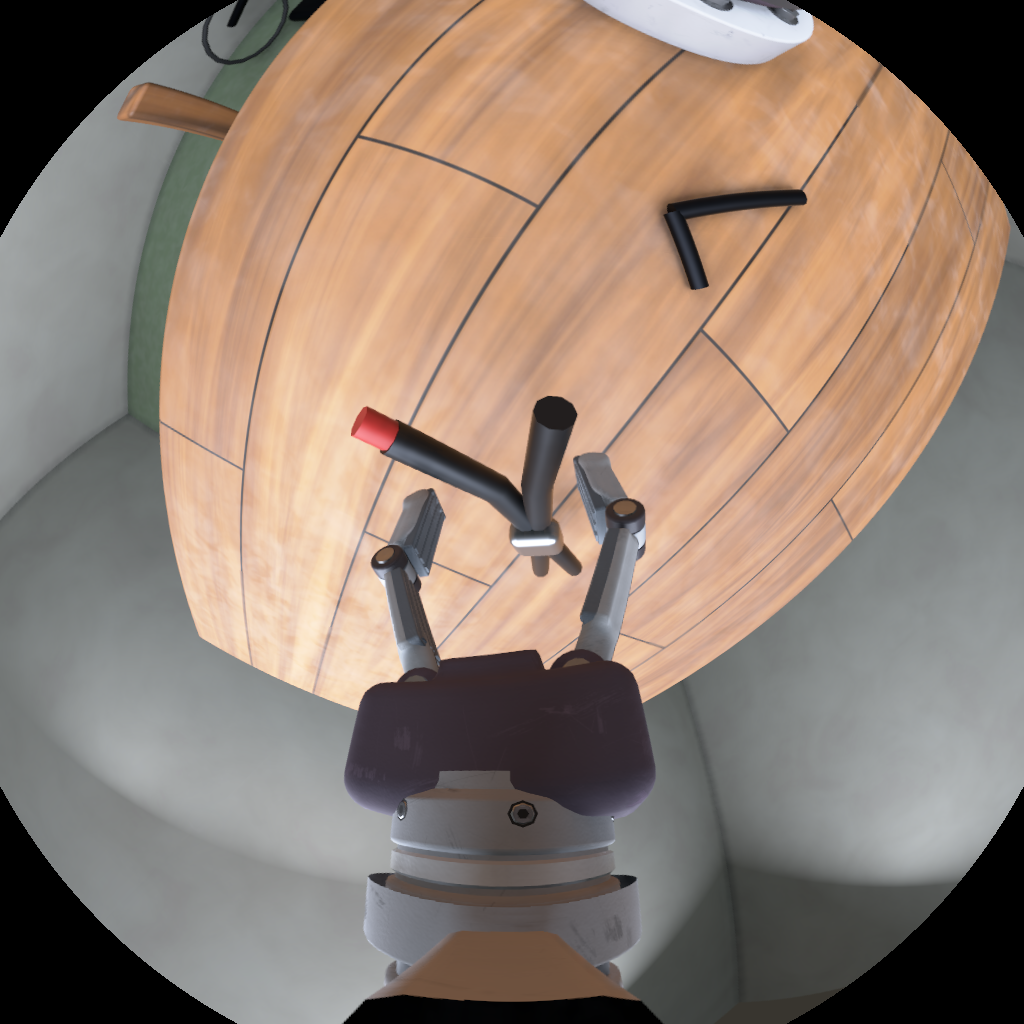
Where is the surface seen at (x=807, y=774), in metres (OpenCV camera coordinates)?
(1.299, 1.154, 0.822)

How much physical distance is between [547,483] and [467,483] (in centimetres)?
2.7

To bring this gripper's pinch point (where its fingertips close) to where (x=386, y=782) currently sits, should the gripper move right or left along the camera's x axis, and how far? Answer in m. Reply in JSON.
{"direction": "left", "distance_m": 0.018}

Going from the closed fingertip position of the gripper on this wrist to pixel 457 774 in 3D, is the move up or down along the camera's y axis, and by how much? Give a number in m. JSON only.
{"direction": "down", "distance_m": 0.042}

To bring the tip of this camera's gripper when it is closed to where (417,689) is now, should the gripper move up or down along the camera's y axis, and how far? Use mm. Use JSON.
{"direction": "down", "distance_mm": 36}

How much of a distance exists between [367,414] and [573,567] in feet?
0.552

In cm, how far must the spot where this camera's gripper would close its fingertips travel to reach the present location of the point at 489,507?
12.5

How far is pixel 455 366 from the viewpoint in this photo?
0.194 metres

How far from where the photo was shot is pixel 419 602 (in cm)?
10.4

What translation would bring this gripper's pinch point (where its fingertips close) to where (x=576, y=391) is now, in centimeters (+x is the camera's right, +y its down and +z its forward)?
(4.2, -7.1, 7.4)

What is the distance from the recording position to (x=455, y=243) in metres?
0.150

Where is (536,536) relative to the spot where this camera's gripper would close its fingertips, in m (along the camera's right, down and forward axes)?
(0.013, 0.014, 0.026)

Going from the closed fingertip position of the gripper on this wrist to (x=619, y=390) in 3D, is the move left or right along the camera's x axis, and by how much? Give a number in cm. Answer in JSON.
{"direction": "right", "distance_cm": 6.9}

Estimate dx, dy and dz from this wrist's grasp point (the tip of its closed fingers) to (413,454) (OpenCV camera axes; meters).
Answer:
(-0.027, -0.015, -0.028)

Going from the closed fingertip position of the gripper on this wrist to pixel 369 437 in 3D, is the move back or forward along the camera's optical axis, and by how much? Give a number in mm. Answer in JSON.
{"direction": "back", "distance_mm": 37}

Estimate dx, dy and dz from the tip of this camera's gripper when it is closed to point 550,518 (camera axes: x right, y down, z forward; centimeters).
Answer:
(1.9, 0.5, 2.1)

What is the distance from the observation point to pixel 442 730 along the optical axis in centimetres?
5.0

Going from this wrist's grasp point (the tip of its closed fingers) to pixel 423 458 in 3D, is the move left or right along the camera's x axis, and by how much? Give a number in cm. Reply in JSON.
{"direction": "left", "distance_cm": 2.5}

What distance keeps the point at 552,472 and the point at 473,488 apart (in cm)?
2.8

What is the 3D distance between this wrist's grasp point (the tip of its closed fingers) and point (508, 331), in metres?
0.113
